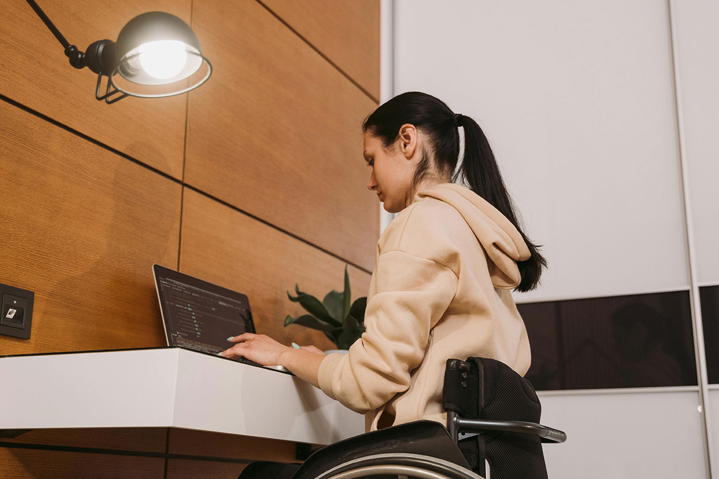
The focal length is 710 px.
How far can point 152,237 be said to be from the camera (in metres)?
1.82

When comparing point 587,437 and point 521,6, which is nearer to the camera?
point 587,437

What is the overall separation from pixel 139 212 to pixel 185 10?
2.18 feet

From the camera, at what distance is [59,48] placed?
163 centimetres

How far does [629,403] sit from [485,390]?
5.43ft

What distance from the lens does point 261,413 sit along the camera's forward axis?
134 centimetres

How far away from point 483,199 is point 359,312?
873mm

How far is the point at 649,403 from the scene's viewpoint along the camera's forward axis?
2552mm

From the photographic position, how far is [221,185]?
2106 mm

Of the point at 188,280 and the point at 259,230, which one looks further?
the point at 259,230

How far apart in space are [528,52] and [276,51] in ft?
3.79

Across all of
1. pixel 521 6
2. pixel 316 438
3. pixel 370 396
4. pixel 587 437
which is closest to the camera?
pixel 370 396

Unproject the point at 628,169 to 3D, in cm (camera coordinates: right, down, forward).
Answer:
(103, -27, 276)

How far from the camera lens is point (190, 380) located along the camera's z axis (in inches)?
45.6

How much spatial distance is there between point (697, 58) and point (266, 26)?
1607 mm

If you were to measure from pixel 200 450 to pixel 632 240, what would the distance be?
1.74 m

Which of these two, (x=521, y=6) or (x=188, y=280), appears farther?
(x=521, y=6)

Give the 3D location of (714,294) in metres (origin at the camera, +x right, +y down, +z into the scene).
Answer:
(1.24, 0.19, 2.53)

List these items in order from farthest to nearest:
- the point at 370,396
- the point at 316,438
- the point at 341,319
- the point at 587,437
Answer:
the point at 587,437 → the point at 341,319 → the point at 316,438 → the point at 370,396

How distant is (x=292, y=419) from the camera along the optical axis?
1.44 m

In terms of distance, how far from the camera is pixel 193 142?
6.62 feet

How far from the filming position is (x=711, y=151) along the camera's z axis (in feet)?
8.58

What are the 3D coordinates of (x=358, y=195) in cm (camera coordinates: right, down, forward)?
(0, -18, 288)
